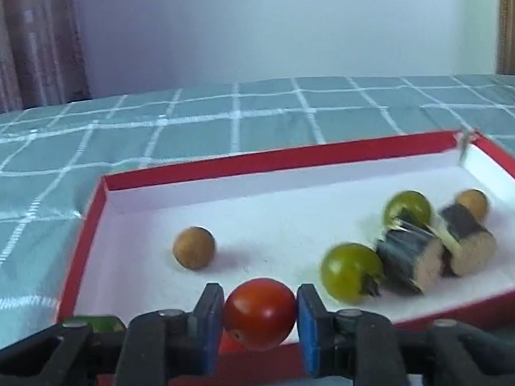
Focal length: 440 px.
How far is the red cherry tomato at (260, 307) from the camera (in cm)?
15.1
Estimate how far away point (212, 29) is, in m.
1.17
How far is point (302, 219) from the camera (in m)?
0.32
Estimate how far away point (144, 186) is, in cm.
33.1
